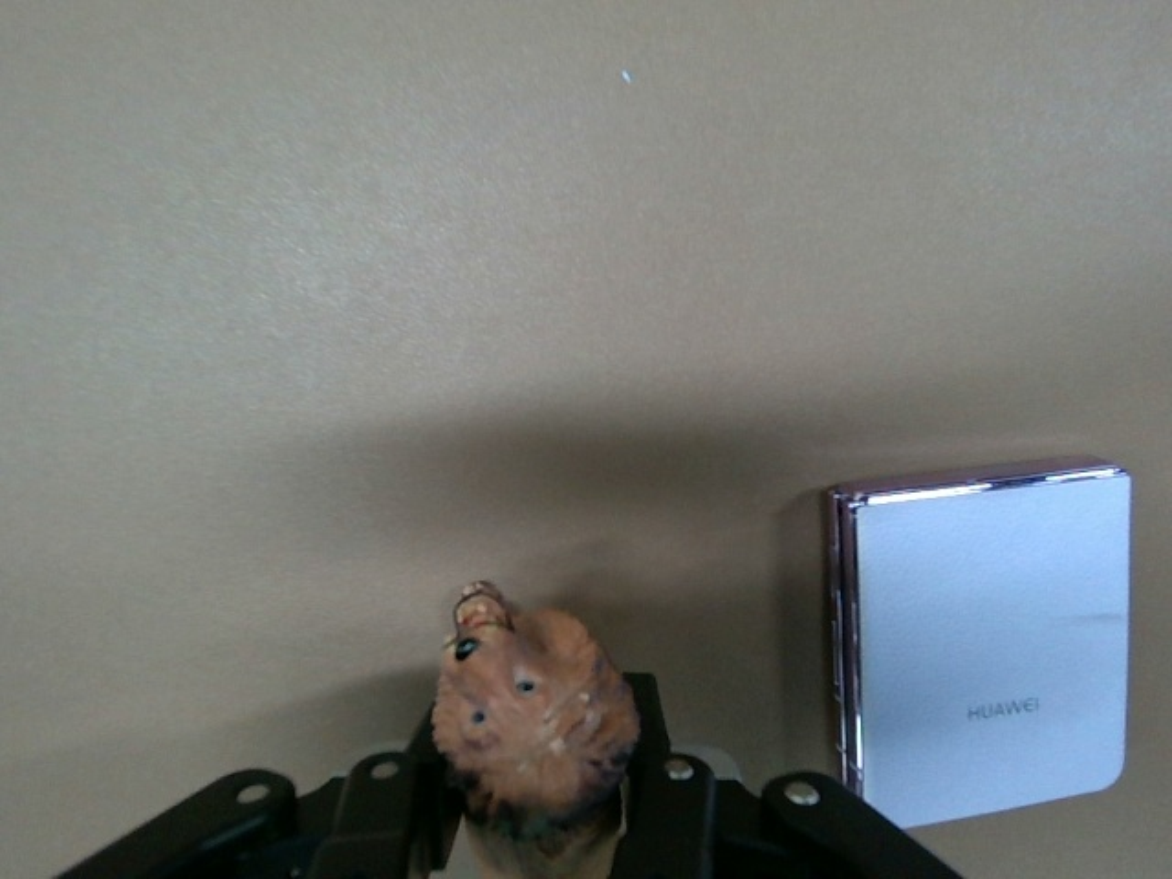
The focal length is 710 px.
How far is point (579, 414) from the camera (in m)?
0.171
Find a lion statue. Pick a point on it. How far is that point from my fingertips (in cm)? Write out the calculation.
Where the fingertips would meet: at (547, 715), depth ~ 16.4 cm
Lion statue: at (533, 715), depth ~ 11.2 cm
Forward = object depth - fingertip depth = 11.2 - 16.4 = -5.2 cm
Right of the fingertips ~ 0.1 cm
Down from the fingertips ~ -2.0 cm
Distance = sqrt(forward**2 + right**2 + down**2) = sqrt((-5.2)**2 + 0.1**2 + (-2.0)**2) = 5.6 cm
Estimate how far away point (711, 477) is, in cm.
17.6
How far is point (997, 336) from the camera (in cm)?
18.0
